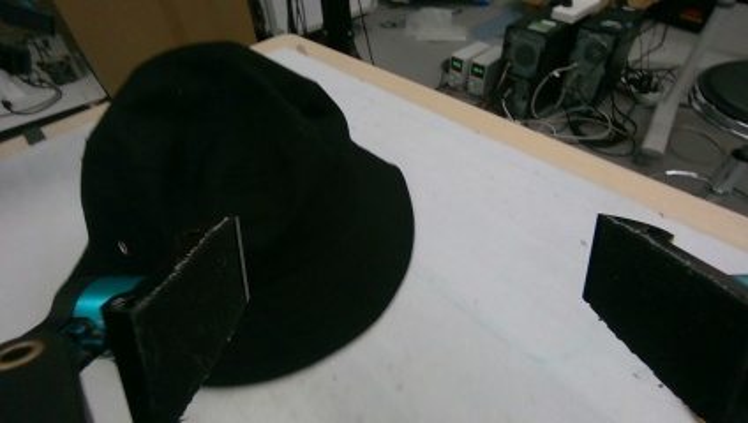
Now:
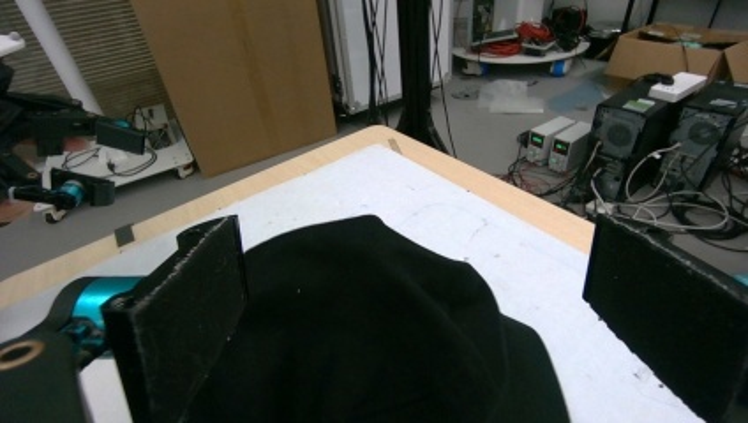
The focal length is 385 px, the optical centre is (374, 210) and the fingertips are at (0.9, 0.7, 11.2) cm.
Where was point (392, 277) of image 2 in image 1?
[248, 76]
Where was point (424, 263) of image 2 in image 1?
[276, 72]
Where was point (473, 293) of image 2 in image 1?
[323, 106]
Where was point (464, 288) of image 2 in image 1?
[313, 99]
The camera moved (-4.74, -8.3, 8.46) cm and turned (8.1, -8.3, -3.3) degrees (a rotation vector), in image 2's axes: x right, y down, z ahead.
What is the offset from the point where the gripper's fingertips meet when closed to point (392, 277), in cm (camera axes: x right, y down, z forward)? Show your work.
Match in image 1: (248, 76)
Lens distortion: small
Without the rotation = (248, 76) rotated by (-8.1, 8.3, 3.3) degrees = (317, 133)
Shift in y = 133 - 277 = -144 px
Pixels from centre = 133 - 210 = -77 px
Depth = (focal length * move down - pixels from centre * move ahead) / shift = (385 * (-8.3) - (-77) * 8.46) / (-144) = (-3195.5 - (-651.42)) / (-144) = -2544.08 / (-144) = 17.7 cm
Right of the camera = (x - centre x) * depth / focal length = (392 - 374) * 17.7 / 385 = 0.8 cm
Down from the camera = (y - centre y) * depth / focal length = (277 - 210) * 17.7 / 385 = 3.1 cm
Offset = (right, down, depth) - fingertips = (0.8, 3.1, 17.7) - (0.9, 0.7, 11.2) = (-0.1, 2.4, 6.5) cm
Would closing now pinch that exact spot? no
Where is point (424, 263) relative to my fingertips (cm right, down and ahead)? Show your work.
Match in image 1: (276, 72)
Lens distortion: small
Without the rotation = (276, 72) rotated by (-8.1, 8.3, 3.3) degrees = (342, 130)
Shift in y = 130 - 263 = -133 px
Pixels from centre = 130 - 210 = -80 px
Depth = (focal length * move down - pixels from centre * move ahead) / shift = (385 * (-8.3) - (-80) * 8.46) / (-133) = (-3195.5 - (-676.8)) / (-133) = -2518.7 / (-133) = 18.9 cm
Right of the camera = (x - centre x) * depth / focal length = (424 - 374) * 18.9 / 385 = 2.5 cm
Down from the camera = (y - centre y) * depth / focal length = (263 - 210) * 18.9 / 385 = 2.6 cm
Offset = (right, down, depth) - fingertips = (2.5, 2.6, 18.9) - (0.9, 0.7, 11.2) = (1.6, 1.9, 7.7) cm
Would closing now pinch that exact spot? no
